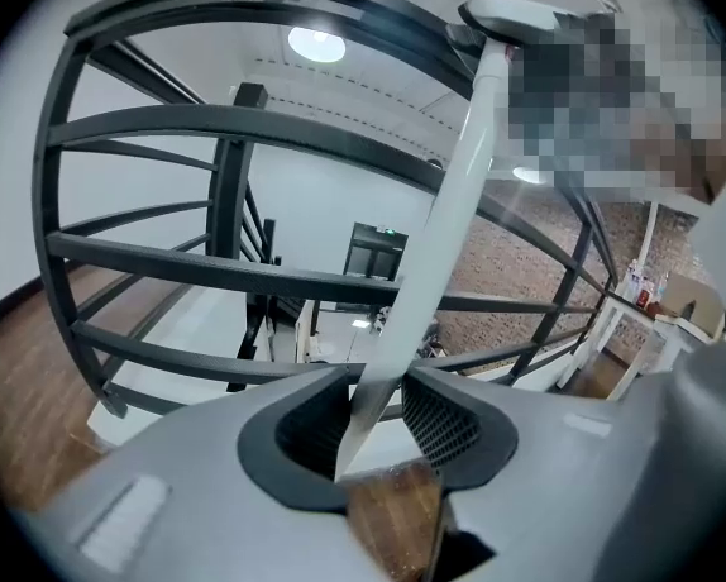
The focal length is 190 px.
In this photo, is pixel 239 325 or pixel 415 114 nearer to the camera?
pixel 239 325

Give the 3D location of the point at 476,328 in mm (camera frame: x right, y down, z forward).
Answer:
(2582, 892, 3957)

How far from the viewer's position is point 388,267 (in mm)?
6515

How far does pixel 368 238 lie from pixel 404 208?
4.836ft

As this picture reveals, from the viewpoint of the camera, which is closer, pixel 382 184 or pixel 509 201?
pixel 509 201

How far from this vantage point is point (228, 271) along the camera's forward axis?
20.4 cm

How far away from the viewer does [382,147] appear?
0.18m

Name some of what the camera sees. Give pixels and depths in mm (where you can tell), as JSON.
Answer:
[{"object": "railing", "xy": [218, 129], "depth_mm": 132}, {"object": "white handle", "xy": [453, 210]}]

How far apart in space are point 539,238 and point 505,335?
12.969ft

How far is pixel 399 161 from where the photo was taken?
0.654 feet

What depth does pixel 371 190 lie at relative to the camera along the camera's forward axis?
4.97m

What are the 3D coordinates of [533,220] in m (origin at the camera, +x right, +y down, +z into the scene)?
(3.319, -1.321, 2.789)

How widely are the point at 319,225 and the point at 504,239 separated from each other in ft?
15.11

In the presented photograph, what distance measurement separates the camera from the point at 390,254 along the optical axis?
6308mm

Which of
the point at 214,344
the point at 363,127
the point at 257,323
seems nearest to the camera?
the point at 214,344

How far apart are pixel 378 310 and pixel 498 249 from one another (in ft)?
12.29

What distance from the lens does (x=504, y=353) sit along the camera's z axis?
1.666ft

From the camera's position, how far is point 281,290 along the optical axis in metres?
0.23
